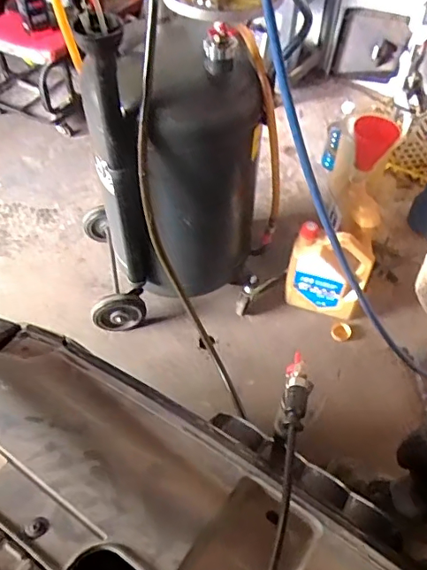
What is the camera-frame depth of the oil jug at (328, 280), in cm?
145.1
